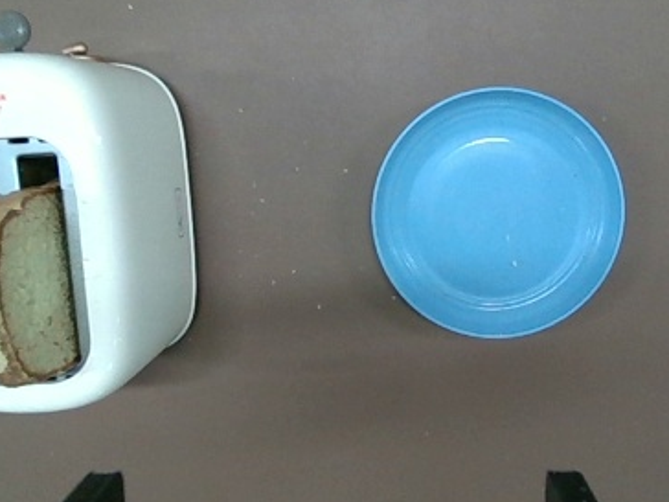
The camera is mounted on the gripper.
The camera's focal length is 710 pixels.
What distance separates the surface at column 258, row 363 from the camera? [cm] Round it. Roughly 61cm.
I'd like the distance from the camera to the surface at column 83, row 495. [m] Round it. Around 0.14m.
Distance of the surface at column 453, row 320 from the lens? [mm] 576mm from the camera.
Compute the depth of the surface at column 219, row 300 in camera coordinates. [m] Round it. The camera is 0.61m from the surface at column 219, row 300.
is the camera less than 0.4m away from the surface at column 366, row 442 Nope
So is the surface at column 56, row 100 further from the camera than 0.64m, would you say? Nope
